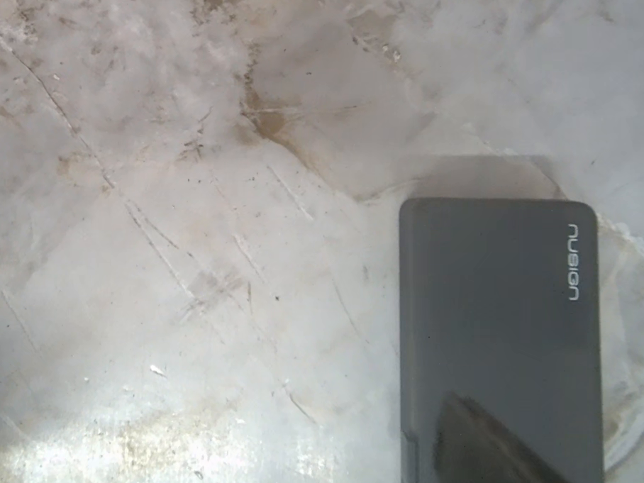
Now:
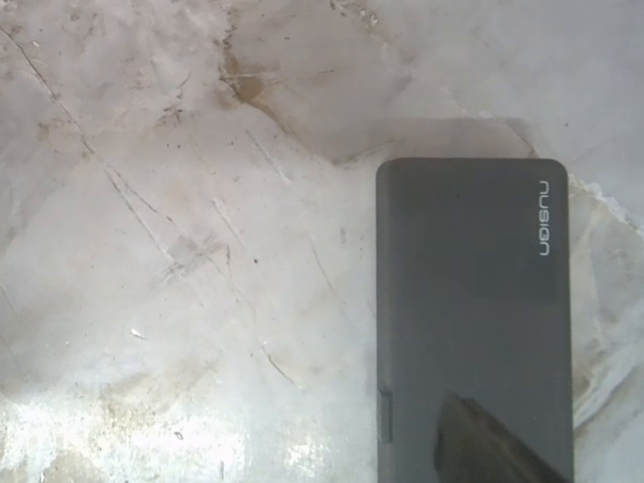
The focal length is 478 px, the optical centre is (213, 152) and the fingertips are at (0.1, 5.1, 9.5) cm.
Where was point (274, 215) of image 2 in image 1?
[296, 251]
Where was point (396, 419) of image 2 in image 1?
[421, 465]
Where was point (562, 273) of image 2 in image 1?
[592, 316]
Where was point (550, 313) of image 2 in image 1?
[579, 358]
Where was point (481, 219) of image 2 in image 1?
[509, 262]
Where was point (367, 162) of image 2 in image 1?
[389, 199]
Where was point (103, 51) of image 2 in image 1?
[123, 85]
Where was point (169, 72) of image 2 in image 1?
[190, 107]
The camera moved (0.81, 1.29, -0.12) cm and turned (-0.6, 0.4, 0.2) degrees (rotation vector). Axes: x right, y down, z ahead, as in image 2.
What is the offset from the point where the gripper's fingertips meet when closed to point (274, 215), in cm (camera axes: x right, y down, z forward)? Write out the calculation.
In image 1: (296, 251)
Lens distortion: small
Corrected for the turn = (296, 251) rotated by (0.6, -0.4, -0.2) degrees = (293, 245)
Disparity in y = 245 - 215 = 30 px
Pixels from centre = 245 - 152 = 93 px
Depth = (focal length * move down - pixels from centre * move ahead) / disparity = (478 * 1.29 - 93 * (-0.12)) / 30 = (616.62 - (-11.16)) / 30 = 627.78 / 30 = 20.9 cm
Right of the camera ~ 2.7 cm
Down from the camera ~ 2.6 cm
Offset = (right, down, depth) - fingertips = (2.7, 2.6, 20.9) - (0.1, 5.1, 9.5) = (2.6, -2.5, 11.4) cm
Would closing now pinch that exact spot? no
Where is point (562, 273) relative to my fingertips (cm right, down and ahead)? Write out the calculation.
In image 1: (592, 316)
Lens distortion: small
Corrected for the turn = (592, 316) rotated by (0.6, -0.4, -0.2) degrees = (586, 308)
Disparity in y = 308 - 273 = 35 px
Pixels from centre = 308 - 152 = 156 px
Depth = (focal length * move down - pixels from centre * move ahead) / disparity = (478 * 1.29 - 156 * (-0.12)) / 35 = (616.62 - (-18.72)) / 35 = 635.34 / 35 = 18.2 cm
Right of the camera ~ 13.4 cm
Down from the camera ~ 4.3 cm
Offset = (right, down, depth) - fingertips = (13.4, 4.3, 18.2) - (0.1, 5.1, 9.5) = (13.3, -0.8, 8.7) cm
Would closing now pinch that exact spot? no
